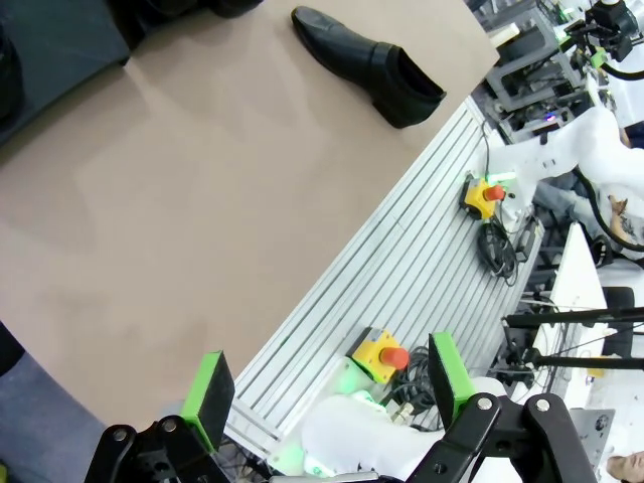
The surface at [132, 452] — depth in millimeters?

The camera is 84 mm from the surface at [132, 452].

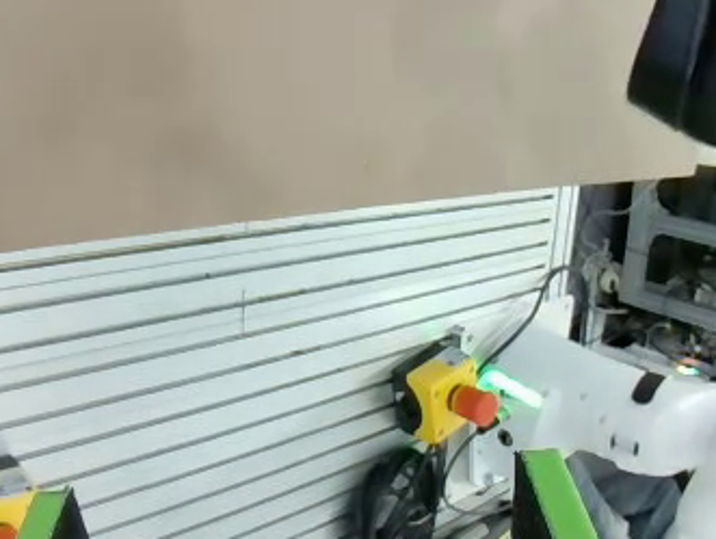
The slatted metal panel seen at [158, 410] — depth in millimeters?

The camera is 636 mm from the slatted metal panel seen at [158, 410].

